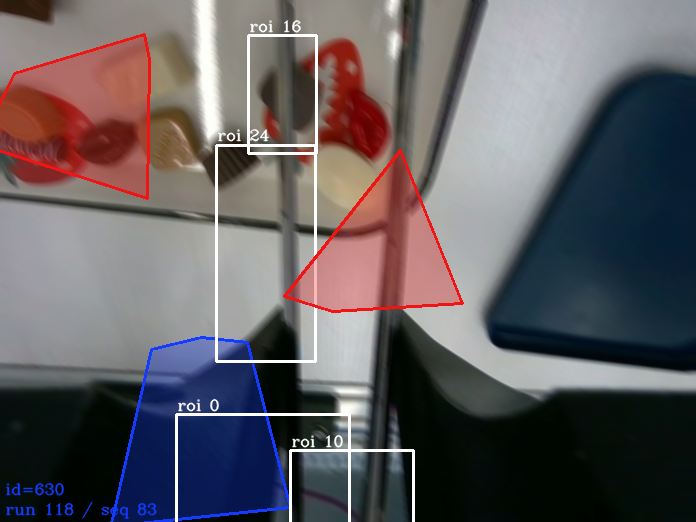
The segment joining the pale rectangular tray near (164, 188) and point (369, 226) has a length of 109 mm.
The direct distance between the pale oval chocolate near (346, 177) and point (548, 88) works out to 104 mm.
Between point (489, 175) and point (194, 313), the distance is 205 mm.
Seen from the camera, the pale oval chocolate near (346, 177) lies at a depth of 205 mm.
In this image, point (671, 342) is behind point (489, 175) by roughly 86 mm.
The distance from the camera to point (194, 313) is 287 mm.
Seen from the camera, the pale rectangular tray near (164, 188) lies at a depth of 222 mm.
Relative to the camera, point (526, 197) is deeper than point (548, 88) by 36 mm.
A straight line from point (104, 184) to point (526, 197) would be 225 mm long.
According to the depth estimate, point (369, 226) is 226 mm from the camera.
